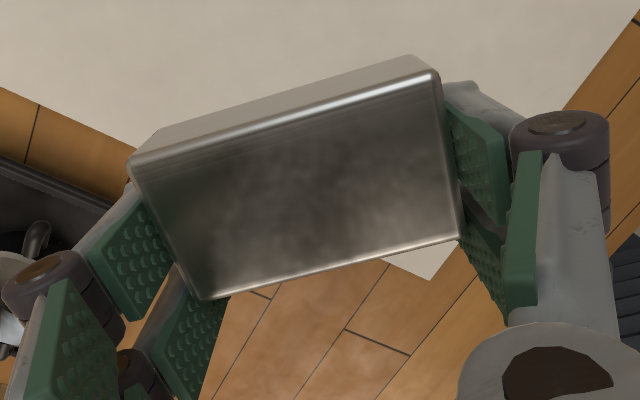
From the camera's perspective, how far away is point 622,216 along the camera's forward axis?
39.3 cm

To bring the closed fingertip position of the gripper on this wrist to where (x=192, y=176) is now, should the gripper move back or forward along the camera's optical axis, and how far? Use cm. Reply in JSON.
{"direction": "back", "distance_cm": 2.2}

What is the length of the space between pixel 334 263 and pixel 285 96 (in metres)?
0.046

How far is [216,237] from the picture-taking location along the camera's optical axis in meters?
0.114

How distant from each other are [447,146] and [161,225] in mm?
73

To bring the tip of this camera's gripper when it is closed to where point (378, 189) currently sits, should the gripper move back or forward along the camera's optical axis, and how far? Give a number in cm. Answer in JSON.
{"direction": "back", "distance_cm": 2.0}

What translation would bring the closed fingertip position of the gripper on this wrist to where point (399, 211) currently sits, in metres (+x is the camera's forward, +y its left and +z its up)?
(-0.017, -0.021, 0.004)

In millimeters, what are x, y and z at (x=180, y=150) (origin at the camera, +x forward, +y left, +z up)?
(104, 33, 12)

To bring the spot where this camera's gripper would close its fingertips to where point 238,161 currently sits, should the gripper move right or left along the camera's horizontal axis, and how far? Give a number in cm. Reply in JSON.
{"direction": "left", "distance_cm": 1.9}

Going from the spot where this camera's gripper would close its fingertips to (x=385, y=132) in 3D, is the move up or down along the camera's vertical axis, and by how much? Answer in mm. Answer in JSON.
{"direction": "up", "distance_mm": 22}

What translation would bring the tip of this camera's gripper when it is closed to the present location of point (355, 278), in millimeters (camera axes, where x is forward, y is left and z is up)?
(290, -34, -67)

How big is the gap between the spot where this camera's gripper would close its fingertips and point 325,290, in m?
0.306

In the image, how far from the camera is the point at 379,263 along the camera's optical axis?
0.412 metres

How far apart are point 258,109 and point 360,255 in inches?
1.81

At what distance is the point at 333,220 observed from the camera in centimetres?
11.3

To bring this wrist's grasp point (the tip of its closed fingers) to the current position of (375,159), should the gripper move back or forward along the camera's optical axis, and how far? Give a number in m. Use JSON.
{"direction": "back", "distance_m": 0.023}

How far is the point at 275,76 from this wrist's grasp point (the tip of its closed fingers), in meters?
0.230

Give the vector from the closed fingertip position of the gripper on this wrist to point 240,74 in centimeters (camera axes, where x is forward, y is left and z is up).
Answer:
(20.3, 5.9, 10.1)

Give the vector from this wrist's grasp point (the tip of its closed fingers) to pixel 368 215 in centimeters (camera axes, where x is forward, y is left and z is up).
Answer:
(-1.7, -1.3, 0.3)

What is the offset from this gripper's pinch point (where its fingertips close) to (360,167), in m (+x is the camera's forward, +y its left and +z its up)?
(-0.023, -0.010, 0.015)
